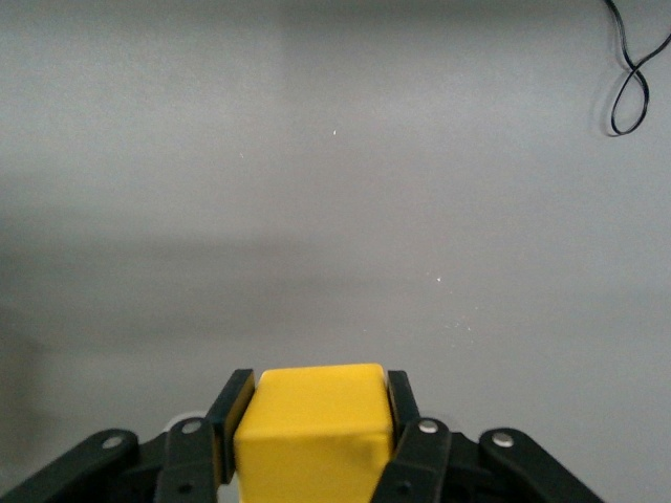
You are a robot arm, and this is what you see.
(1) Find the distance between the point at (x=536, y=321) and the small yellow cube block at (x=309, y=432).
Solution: From the point at (x=536, y=321) to the small yellow cube block at (x=309, y=432) it is 522 millimeters.
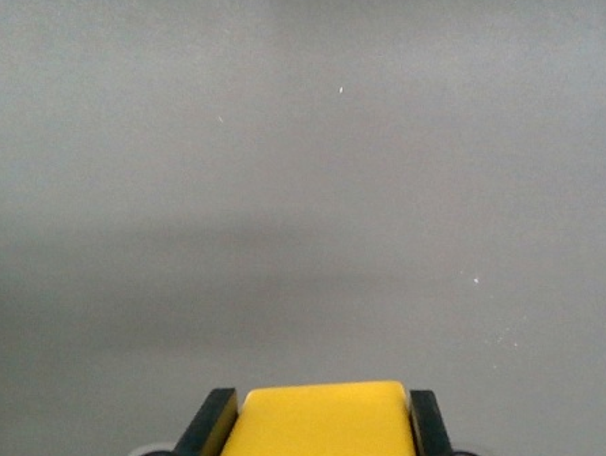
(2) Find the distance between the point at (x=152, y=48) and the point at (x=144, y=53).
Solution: From the point at (x=152, y=48) to the point at (x=144, y=53) it is 10 millimeters.
